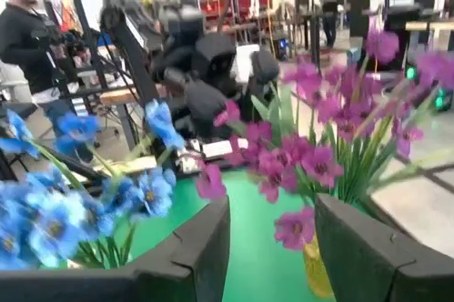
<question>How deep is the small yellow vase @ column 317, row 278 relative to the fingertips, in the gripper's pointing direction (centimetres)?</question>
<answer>Roughly 21.1 centimetres</answer>
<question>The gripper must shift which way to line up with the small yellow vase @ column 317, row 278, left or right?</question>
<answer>Right</answer>
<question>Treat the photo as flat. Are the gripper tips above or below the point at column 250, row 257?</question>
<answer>Above</answer>
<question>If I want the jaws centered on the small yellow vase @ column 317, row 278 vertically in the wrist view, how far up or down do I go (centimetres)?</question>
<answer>Down: 22.5 centimetres</answer>
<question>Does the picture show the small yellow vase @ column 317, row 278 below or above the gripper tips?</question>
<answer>Below</answer>
